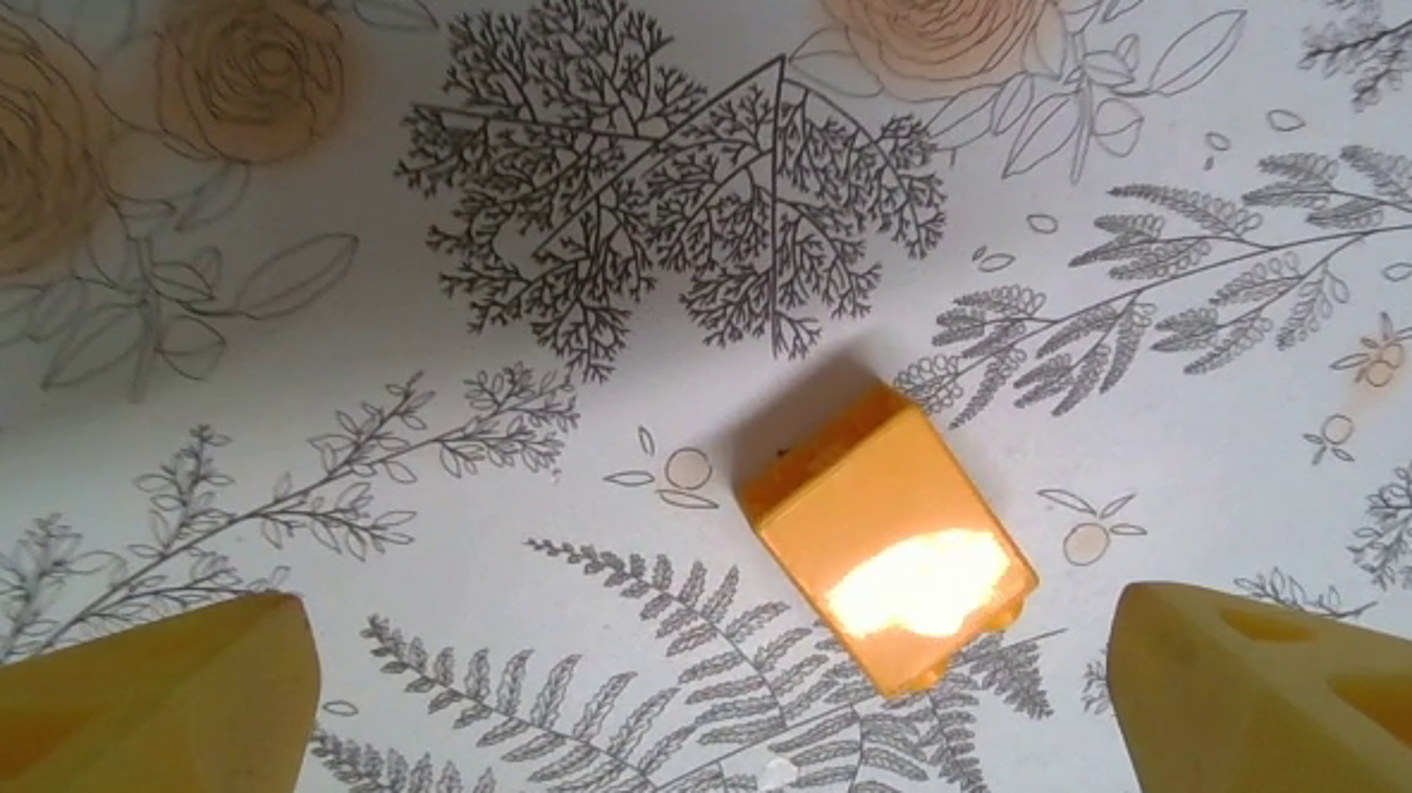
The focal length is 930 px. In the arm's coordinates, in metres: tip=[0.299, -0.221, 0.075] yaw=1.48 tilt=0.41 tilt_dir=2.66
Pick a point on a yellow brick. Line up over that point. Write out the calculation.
Yellow brick: at (868, 514)
Spot straight below the gripper: (650, 474)
Offset right in the image ~ 0.032 m
Offset up in the image ~ -0.004 m
Image right, in the arm's axes = (cos(yaw), sin(yaw)) = (cos(1.48), sin(1.48)) = (0.091, 0.996)
Image up, in the arm's axes = (-sin(yaw), cos(yaw)) = (-0.996, 0.091)
Move = offset right * image right + offset up * image up = 0.032 * (0.091, 0.996) + (-0.004) * (-0.996, 0.091) = (0.007, 0.032) m
Goal = tip + move = (0.299, -0.221) + (0.007, 0.032) = (0.306, -0.189) m
Distance to move = sqrt(0.007**2 + 0.032**2) = 0.033 m
Lined up already (within 0.02 m)? 0.033 >= 0.02, so no
